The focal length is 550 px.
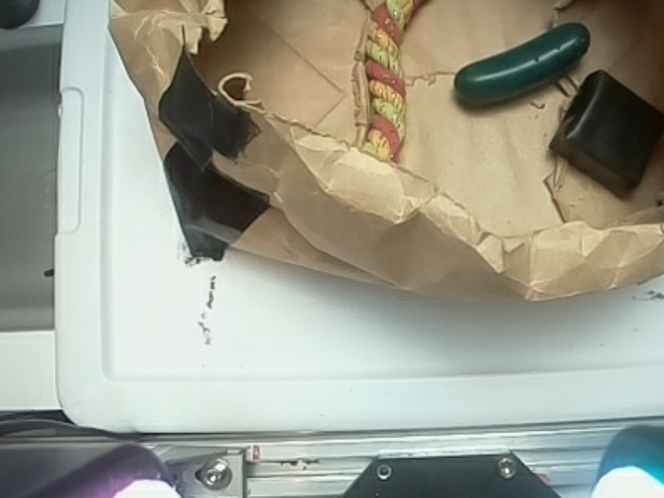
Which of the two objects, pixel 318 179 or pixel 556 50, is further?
pixel 556 50

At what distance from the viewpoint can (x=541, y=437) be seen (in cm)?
26.5

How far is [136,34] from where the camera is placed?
209 millimetres

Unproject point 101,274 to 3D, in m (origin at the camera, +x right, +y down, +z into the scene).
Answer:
(-0.122, 0.013, 0.296)

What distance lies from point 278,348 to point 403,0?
0.641ft

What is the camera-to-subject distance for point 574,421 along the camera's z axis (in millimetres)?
265

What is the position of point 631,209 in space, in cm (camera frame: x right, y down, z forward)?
(15.6, -2.1, 27.8)

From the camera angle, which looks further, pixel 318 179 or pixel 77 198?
pixel 77 198

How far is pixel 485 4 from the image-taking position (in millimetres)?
304

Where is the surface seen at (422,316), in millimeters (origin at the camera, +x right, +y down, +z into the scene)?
(46, 34, 279)

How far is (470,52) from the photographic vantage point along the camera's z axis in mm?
301

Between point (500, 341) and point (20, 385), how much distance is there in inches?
10.06

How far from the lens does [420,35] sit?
11.94 inches

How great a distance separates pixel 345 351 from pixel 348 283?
0.115ft

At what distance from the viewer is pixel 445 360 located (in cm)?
27.5

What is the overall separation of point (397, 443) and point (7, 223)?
245 millimetres

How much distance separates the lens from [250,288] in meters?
0.29

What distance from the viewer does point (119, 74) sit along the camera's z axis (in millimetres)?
312

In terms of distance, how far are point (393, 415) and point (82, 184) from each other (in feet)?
0.67

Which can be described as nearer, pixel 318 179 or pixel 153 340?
pixel 318 179
